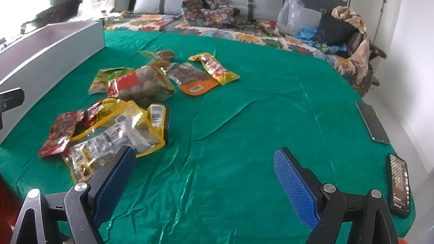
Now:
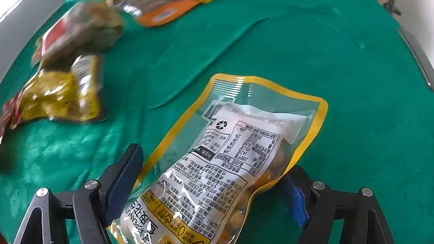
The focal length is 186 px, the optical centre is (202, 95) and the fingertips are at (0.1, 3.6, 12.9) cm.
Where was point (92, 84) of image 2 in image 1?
[163, 123]
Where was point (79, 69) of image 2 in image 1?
[154, 111]
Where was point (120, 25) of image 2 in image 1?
[173, 90]
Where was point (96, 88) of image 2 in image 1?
[164, 126]
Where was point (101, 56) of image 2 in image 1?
[167, 107]
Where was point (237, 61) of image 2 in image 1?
[238, 124]
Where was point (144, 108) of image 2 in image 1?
[190, 140]
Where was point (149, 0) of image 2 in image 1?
[186, 75]
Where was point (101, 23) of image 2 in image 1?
[163, 86]
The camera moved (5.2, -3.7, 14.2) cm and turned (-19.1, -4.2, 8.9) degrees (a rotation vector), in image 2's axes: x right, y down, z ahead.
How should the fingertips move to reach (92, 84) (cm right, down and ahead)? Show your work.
In image 1: (163, 123)
Lens distortion: too large to triangulate
Depth ≈ 13.4 cm
Right of the camera ≈ -9.0 cm
Down from the camera ≈ -1.0 cm
From the fingertips = (right, down, depth) - fingertips = (-9.0, -1.0, 13.4) - (0.1, 3.6, 12.9) = (-9.1, -4.6, 0.5) cm
Between the fingers? no
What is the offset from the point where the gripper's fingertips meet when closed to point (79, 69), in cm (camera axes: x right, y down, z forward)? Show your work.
In image 1: (154, 111)
Lens distortion: too large to triangulate
Depth ≈ 13.7 cm
Right of the camera ≈ -10.7 cm
Down from the camera ≈ -2.3 cm
From the fingertips = (right, down, depth) - fingertips = (-10.7, -2.3, 13.7) - (0.1, 3.6, 12.9) = (-10.8, -5.9, 0.8) cm
Between the fingers? no
